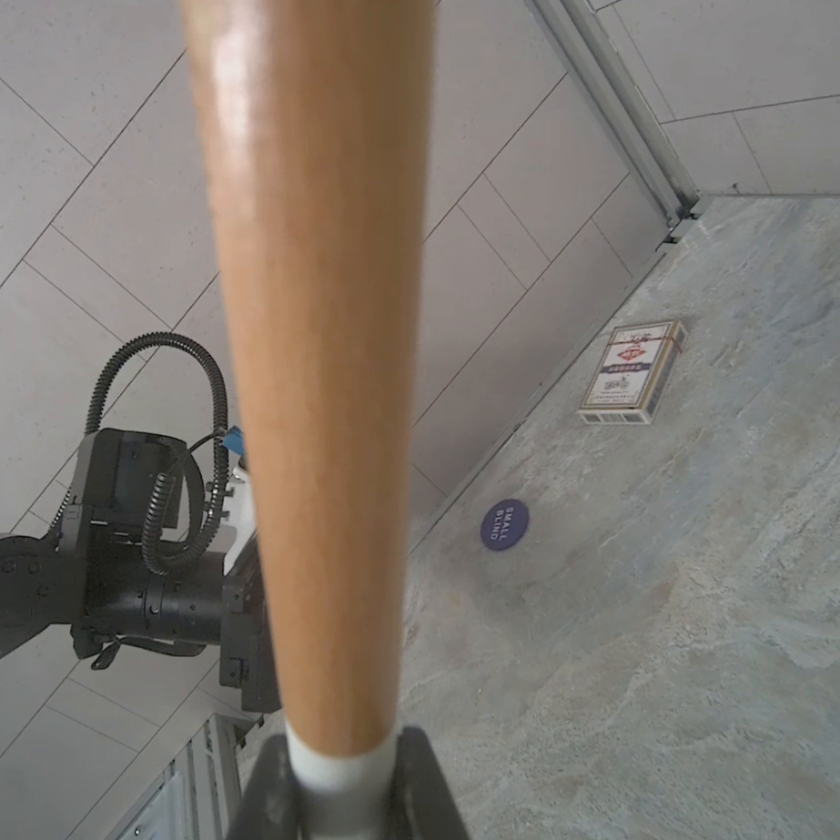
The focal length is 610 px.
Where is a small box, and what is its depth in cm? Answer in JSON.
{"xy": [632, 372], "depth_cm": 53.6}
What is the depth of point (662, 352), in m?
0.53
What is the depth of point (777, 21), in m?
0.43
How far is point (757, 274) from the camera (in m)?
0.51
